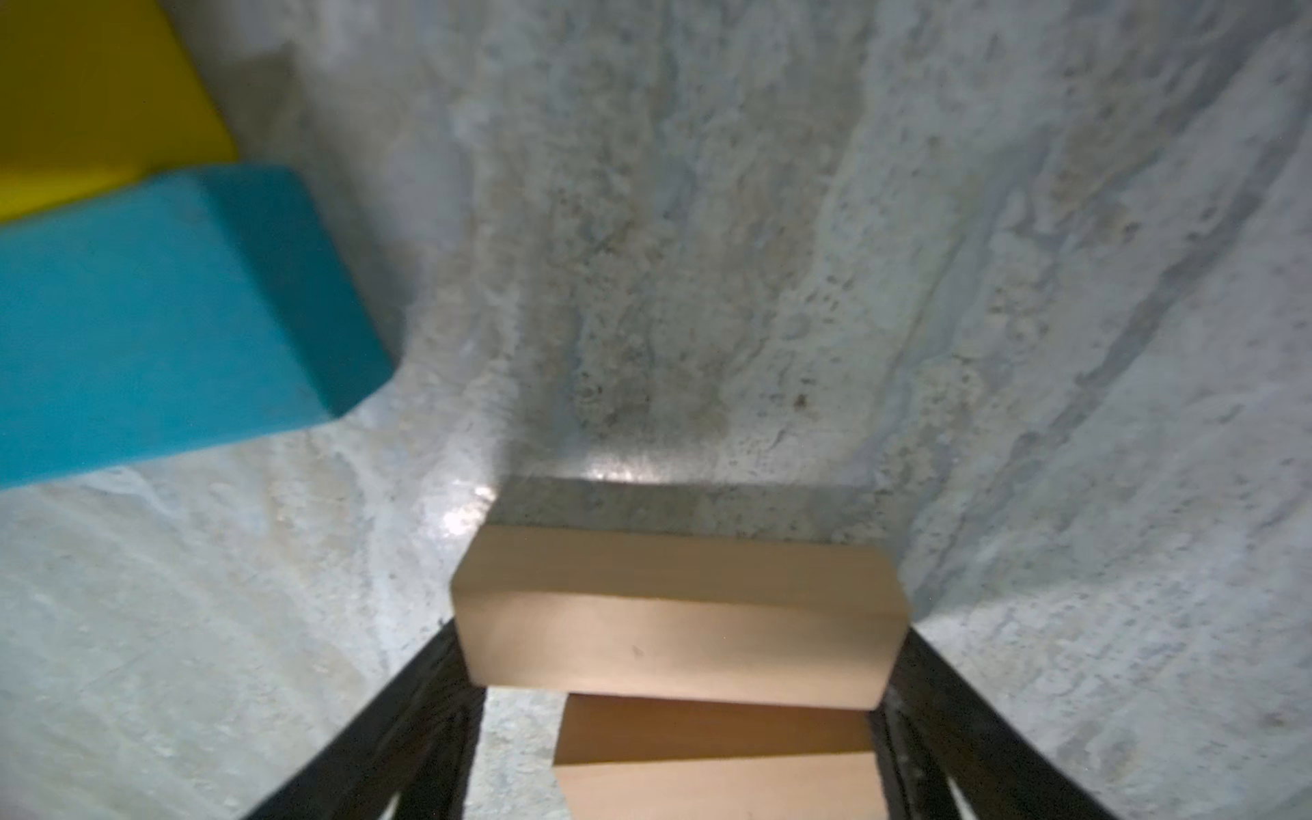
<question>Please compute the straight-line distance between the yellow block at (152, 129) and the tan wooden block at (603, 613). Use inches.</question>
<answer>3.1 in</answer>
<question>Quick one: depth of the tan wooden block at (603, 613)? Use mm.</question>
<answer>74 mm</answer>
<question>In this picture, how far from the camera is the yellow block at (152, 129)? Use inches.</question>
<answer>2.0 in</answer>
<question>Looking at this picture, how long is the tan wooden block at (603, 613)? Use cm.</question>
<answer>7.2 cm</answer>
